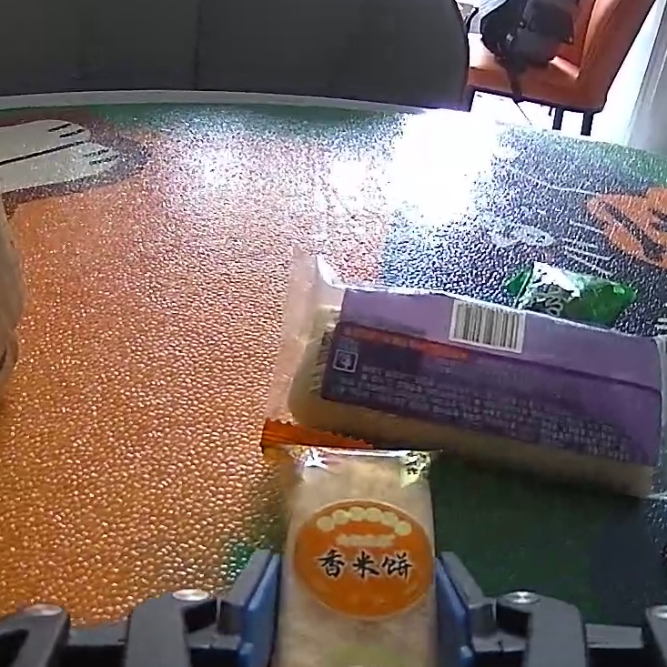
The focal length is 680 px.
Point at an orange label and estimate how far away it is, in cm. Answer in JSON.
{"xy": [363, 555], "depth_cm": 14.1}
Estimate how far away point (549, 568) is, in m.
0.184
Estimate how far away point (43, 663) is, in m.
0.077
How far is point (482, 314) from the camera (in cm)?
20.6
